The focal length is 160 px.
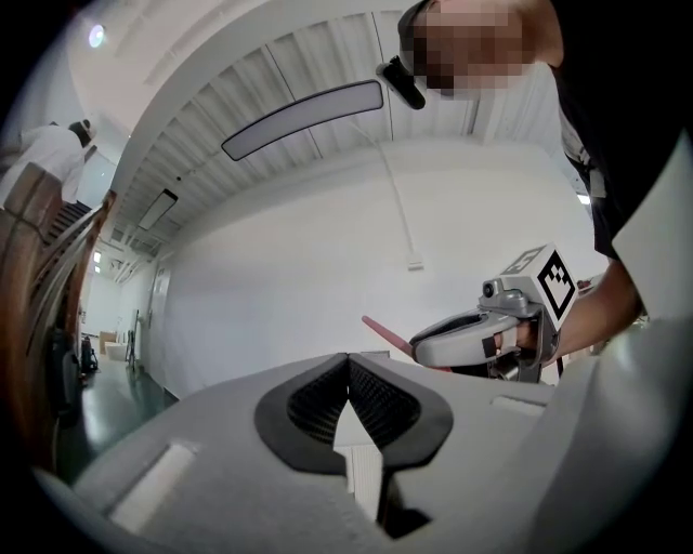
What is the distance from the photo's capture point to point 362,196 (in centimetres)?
124.2

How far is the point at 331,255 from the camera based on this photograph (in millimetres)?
1131

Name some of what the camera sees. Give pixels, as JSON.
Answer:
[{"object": "stick", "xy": [384, 332]}]

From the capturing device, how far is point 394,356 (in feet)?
2.69

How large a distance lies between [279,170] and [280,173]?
0.134 ft

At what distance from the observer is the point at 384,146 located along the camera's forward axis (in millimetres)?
1398

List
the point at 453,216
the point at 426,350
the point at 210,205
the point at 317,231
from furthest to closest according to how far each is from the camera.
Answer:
the point at 210,205 → the point at 317,231 → the point at 453,216 → the point at 426,350

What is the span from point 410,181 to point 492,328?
1.39 metres

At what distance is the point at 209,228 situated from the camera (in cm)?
178.8

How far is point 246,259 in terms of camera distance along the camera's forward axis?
4.469 ft

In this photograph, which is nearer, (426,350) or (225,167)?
(426,350)

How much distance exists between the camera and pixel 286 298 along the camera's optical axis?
1118 mm

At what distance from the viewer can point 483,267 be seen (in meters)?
0.84

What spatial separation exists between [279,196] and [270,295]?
3.424 feet

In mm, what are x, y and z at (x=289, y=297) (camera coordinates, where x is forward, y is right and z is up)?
(1114, -406, -168)

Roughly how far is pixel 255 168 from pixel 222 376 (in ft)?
7.13

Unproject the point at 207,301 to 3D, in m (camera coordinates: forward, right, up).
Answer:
(1.360, -1.426, -0.288)

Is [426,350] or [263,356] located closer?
[426,350]
